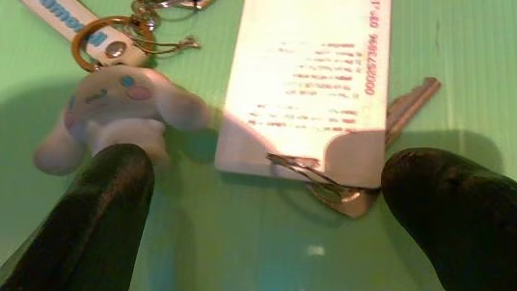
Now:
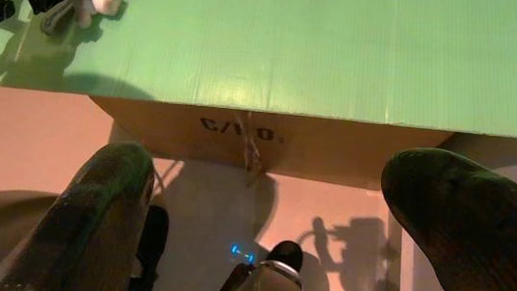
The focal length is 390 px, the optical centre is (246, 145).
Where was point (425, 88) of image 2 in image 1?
out of view
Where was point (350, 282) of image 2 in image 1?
out of view
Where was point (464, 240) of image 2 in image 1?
on the gripper
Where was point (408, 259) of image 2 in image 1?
out of view
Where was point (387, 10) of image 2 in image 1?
out of view
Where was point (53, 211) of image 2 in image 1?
on the gripper
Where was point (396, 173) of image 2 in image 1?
on the gripper
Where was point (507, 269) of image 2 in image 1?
on the gripper
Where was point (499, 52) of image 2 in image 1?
out of view
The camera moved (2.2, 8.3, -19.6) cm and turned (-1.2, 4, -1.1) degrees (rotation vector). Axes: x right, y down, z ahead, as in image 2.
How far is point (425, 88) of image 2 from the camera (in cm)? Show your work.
In image 1: out of view, so can't triangulate
Estimated depth ≈ 29.1 cm
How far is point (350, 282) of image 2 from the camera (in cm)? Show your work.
In image 1: out of view, so can't triangulate
Estimated depth ≈ 70.5 cm
